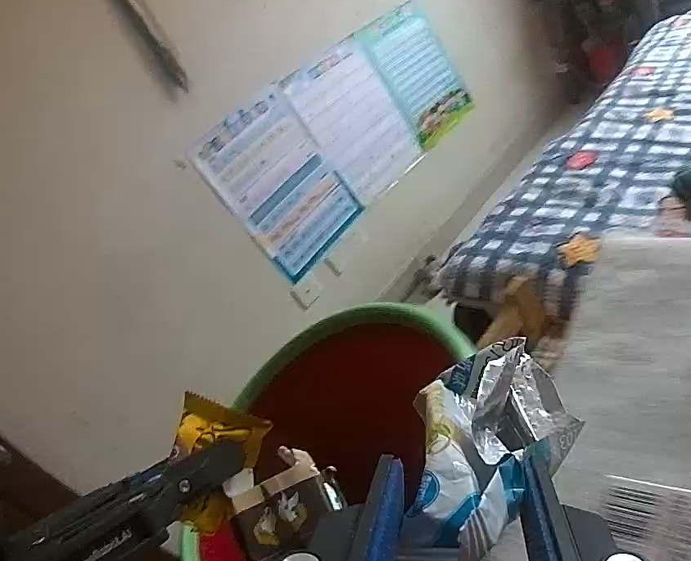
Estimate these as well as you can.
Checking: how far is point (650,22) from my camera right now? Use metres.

About 2.003 metres from the camera.

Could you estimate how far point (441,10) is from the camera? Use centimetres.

Estimated at 194.3 centimetres.

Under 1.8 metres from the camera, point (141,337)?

yes

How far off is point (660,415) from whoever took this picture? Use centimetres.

22.2 centimetres from the camera.

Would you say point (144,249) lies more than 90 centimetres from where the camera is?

yes

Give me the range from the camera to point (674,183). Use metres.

Point (674,183) sits about 0.839 metres away.

